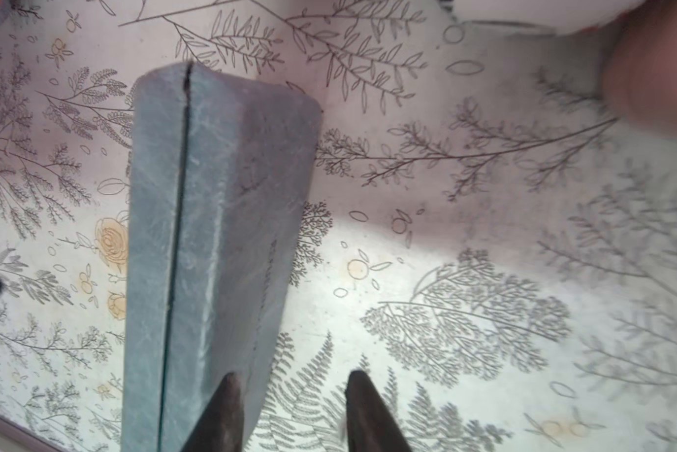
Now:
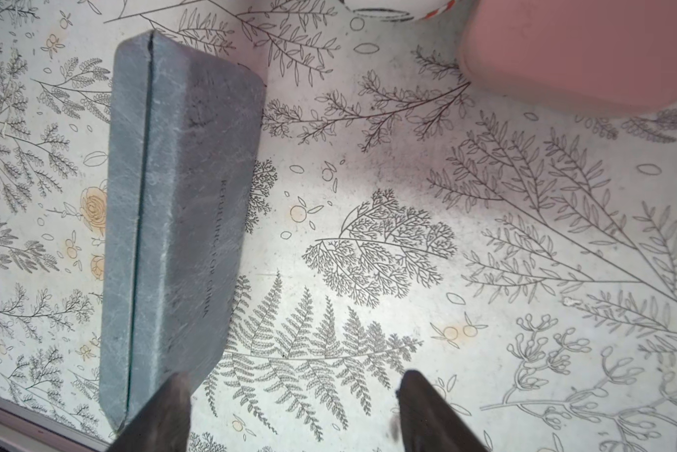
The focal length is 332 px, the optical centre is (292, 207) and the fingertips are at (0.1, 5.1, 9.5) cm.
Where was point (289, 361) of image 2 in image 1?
[337, 432]
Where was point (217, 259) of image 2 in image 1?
[261, 330]
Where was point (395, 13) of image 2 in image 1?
[533, 28]
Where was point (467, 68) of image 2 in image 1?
[631, 105]
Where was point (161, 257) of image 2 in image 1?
[199, 362]
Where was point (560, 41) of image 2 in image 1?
out of view
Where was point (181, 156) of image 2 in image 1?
[228, 235]
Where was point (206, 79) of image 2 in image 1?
[262, 127]
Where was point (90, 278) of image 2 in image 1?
[107, 316]
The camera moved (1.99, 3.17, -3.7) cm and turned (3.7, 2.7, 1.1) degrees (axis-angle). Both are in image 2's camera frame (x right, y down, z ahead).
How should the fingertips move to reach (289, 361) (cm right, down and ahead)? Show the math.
In image 1: (337, 432)
Lens distortion: small
Without the rotation = (337, 432) rotated by (-3.7, -2.7, -1.1) degrees = (328, 463)
Disparity in y = 463 - 361 = 102 px
Pixels from centre = 463 - 207 = 256 px
Depth = (focal length × move down - pixels from centre × move ahead) / disparity = (332 × 3.17 - 256 × (-3.7)) / 102 = (1052.44 - (-947.2)) / 102 = 1999.64 / 102 = 19.6 cm
Right of the camera ≈ -0.2 cm
Down from the camera ≈ 8.5 cm
Offset = (right, down, depth) - fingertips = (-0.2, 8.5, 19.6) - (0.1, 5.1, 9.5) = (-0.3, 3.4, 10.1) cm
Between the fingers? no
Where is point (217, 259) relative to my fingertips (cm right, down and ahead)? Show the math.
In image 1: (261, 330)
Lens distortion: small
Without the rotation = (261, 330) rotated by (-3.7, -2.7, -1.1) degrees = (247, 357)
Disparity in y = 357 - 259 = 98 px
Pixels from centre = 357 - 207 = 150 px
Depth = (focal length × move down - pixels from centre × move ahead) / disparity = (332 × 3.17 - 150 × (-3.7)) / 98 = (1052.44 - (-555)) / 98 = 1607.44 / 98 = 16.4 cm
Right of the camera ≈ -3.7 cm
Down from the camera ≈ 2.4 cm
Offset = (right, down, depth) - fingertips = (-3.7, 2.4, 16.4) - (0.1, 5.1, 9.5) = (-3.8, -2.7, 6.9) cm
Between the fingers? no
